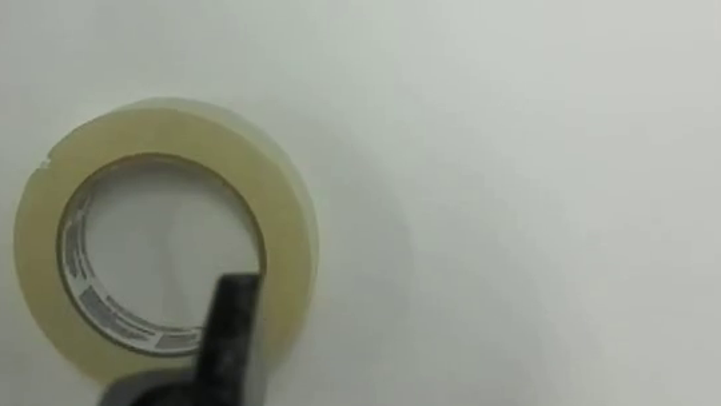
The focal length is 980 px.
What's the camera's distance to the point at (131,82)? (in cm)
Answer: That's 37.7 centimeters.
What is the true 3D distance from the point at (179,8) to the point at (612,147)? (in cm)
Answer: Just about 17.2 centimeters.
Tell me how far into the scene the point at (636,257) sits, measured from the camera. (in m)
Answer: Looks like 0.383 meters.
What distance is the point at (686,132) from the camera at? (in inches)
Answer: It's roughly 14.5 inches from the lens.
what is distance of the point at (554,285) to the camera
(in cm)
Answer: Estimated at 38.8 centimeters.
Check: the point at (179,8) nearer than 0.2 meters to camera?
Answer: No
